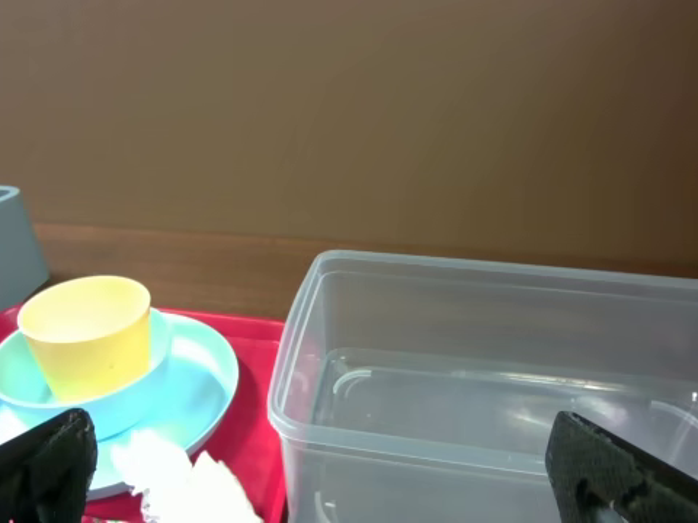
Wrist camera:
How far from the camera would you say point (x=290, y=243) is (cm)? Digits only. 62.3
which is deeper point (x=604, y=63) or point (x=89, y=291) point (x=604, y=63)
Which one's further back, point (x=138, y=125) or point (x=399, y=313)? point (x=138, y=125)
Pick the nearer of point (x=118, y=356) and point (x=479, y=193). point (x=118, y=356)
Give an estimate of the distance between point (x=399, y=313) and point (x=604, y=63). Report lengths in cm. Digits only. 38.0
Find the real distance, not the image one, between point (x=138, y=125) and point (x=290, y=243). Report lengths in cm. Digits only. 24.2
